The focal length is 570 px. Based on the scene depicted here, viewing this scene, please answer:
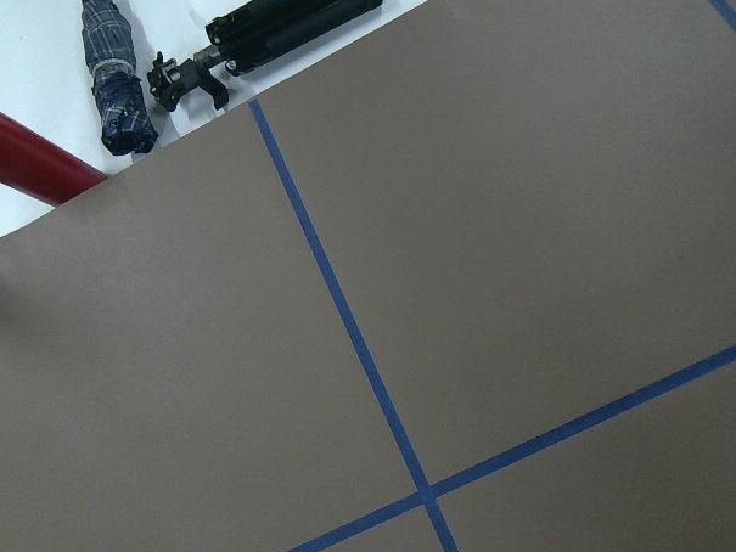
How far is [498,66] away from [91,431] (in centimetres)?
49.6

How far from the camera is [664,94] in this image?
0.469 m

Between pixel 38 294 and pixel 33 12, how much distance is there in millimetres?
456

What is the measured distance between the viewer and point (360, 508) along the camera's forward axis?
0.450 meters

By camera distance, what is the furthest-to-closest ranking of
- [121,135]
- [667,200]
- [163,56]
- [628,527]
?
[163,56]
[121,135]
[667,200]
[628,527]

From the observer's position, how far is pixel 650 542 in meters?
0.400

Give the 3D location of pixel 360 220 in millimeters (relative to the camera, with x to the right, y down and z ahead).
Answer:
(-7, -49, 506)

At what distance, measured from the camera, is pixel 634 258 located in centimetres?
44.6

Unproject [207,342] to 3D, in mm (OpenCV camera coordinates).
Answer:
(-145, 60, 512)

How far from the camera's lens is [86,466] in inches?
20.13

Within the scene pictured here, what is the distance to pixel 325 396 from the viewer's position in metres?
0.477

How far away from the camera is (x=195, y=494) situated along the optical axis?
48.3 cm

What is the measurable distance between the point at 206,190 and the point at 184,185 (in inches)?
0.99

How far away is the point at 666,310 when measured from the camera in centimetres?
43.2

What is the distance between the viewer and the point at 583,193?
0.466 metres

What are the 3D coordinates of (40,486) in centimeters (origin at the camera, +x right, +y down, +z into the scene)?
(-30.0, 19.4, 51.7)

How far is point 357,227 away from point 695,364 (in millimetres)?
288

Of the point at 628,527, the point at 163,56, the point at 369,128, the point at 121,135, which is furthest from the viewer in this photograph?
the point at 163,56

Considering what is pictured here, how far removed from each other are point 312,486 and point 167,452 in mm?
136

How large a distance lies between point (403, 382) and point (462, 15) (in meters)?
0.342

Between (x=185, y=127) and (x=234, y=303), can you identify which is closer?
(x=234, y=303)

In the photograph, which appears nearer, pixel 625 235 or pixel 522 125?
pixel 625 235

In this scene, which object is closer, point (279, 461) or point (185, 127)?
point (279, 461)
